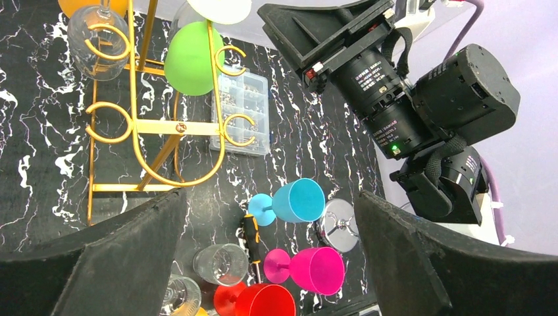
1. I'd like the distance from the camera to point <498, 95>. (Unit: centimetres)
21.1cm
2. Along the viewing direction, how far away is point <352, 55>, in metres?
0.261m
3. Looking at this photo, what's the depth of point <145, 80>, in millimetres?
589mm
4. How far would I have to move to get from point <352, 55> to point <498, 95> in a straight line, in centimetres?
11.8cm
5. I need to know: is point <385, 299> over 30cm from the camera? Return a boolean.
false
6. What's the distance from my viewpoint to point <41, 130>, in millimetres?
471mm
